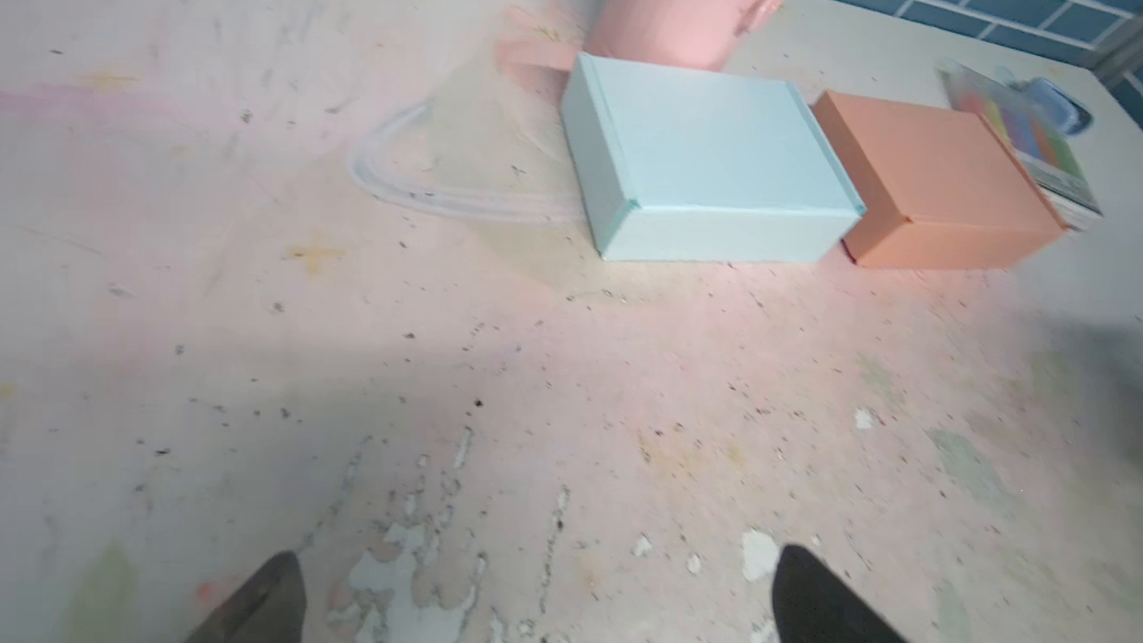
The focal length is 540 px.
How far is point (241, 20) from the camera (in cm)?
31.3
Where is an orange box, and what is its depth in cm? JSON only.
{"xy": [957, 205], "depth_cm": 34.1}
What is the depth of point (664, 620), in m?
0.211
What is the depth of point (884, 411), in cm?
29.4
